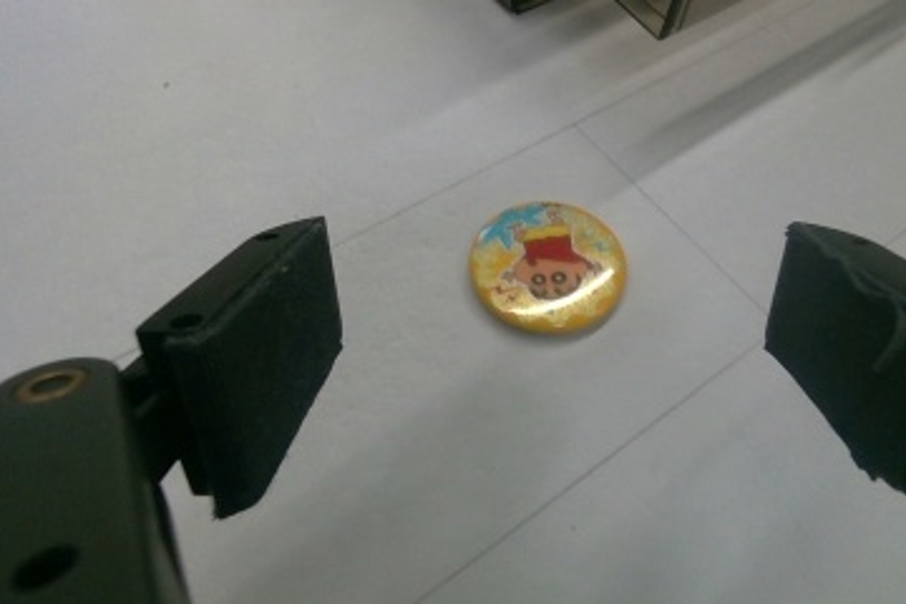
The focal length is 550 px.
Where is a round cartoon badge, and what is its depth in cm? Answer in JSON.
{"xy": [547, 255], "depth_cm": 15.2}
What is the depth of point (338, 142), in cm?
18.0
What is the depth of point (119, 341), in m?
0.144
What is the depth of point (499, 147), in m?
0.180
